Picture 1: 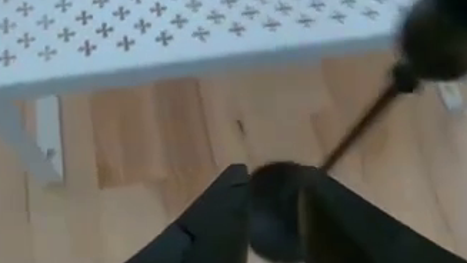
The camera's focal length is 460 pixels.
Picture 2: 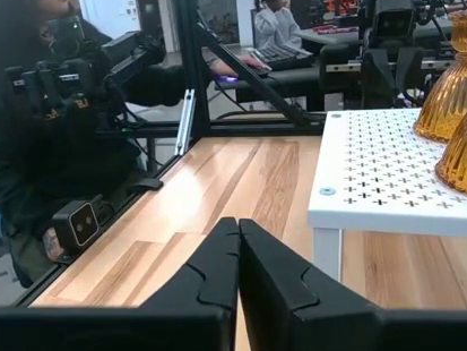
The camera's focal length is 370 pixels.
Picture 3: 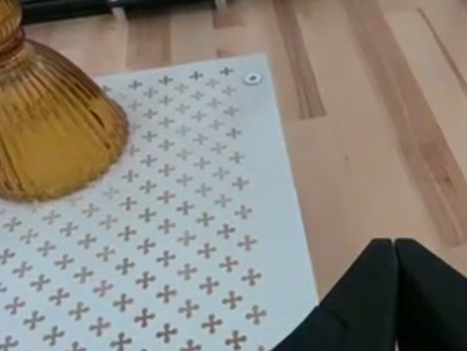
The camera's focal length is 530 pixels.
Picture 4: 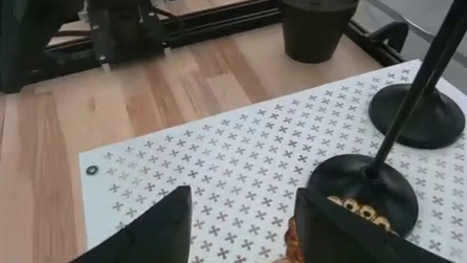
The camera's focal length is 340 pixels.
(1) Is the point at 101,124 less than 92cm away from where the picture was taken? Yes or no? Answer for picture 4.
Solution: Yes
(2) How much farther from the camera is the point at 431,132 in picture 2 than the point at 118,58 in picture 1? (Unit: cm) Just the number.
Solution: 10.9
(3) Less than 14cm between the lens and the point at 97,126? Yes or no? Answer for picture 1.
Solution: No
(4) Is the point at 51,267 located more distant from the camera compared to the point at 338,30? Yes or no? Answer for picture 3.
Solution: No
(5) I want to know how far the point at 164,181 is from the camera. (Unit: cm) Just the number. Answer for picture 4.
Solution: 24.0
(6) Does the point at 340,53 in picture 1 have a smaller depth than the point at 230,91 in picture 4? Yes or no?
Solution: Yes
